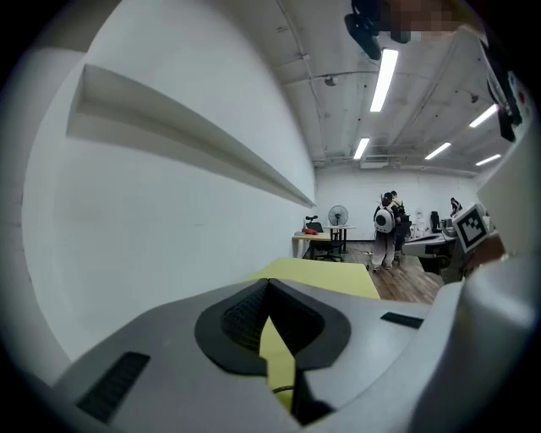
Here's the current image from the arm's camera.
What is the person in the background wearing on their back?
A white backpack with a rounded shape is on the person's back.
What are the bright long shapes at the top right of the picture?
They are long ceiling lights that are switched on.
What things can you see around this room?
I can see a yellow surface, a fan, desks, a chair, a person, ceiling lights, a black-and-white square marker and parts of the gripper.
Depth of point (360,227) from the viewer? Answer in feet. Answer in JSON.
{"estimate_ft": 13.8}
